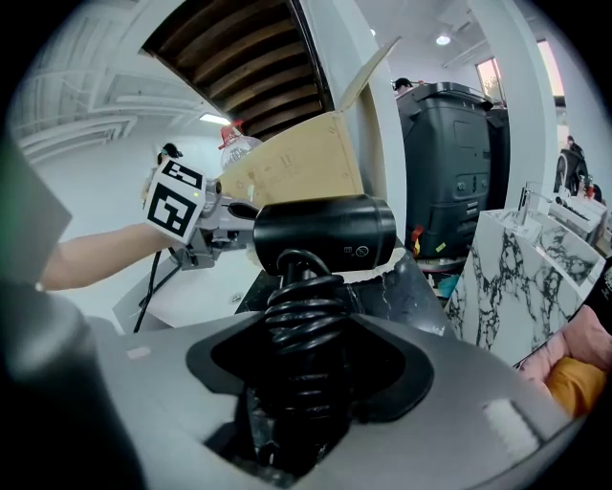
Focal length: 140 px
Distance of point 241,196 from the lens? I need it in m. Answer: about 0.455 m
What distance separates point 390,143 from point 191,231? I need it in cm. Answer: about 67.8 cm
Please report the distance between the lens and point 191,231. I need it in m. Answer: about 0.142 m
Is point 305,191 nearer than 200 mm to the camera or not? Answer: nope
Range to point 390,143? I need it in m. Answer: about 0.458 m
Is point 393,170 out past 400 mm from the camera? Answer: yep
